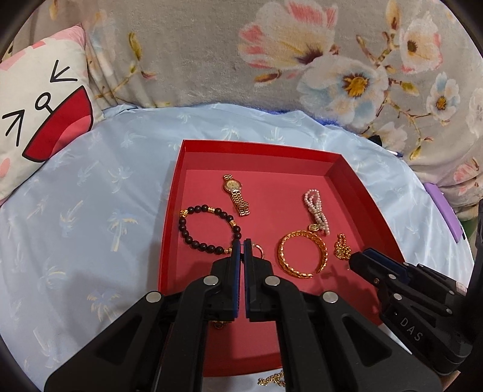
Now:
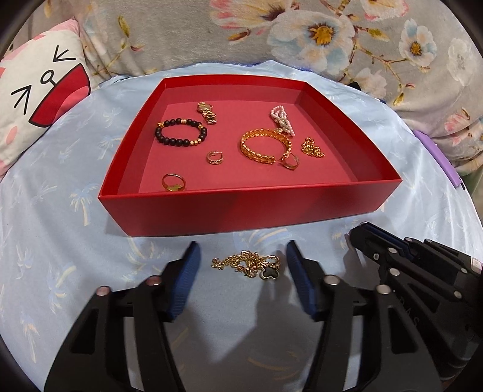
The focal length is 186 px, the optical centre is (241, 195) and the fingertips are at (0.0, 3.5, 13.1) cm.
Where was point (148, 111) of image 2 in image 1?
[175, 196]
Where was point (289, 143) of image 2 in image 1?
[324, 246]
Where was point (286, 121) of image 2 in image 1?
[322, 214]
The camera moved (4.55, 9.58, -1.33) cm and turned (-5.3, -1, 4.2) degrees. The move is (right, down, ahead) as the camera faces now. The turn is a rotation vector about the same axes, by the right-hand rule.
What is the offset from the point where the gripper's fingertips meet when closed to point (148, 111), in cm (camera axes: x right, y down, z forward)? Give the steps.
In image 1: (175, 196)
Lens distortion: too large to triangulate
Depth ≈ 17.6 cm
Right of the camera ≈ -10.5 cm
Down from the camera ≈ -9.5 cm
From the fingertips = (right, down, depth) - fingertips = (-10.5, -9.5, 17.6) - (0.0, 3.5, 13.1) = (-10.5, -13.0, 4.5) cm
If I closed now, would that point be between the fingertips? no
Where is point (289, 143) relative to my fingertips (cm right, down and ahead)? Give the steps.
In image 1: (324, 246)
Lens distortion: too large to triangulate
Depth ≈ 20.2 cm
Right of the camera ≈ 5.5 cm
Down from the camera ≈ -6.0 cm
From the fingertips = (right, down, depth) - fingertips = (5.5, -6.0, 20.2) - (0.0, 3.5, 13.1) = (5.5, -9.5, 7.1) cm
If I closed now, would that point be between the fingertips? no
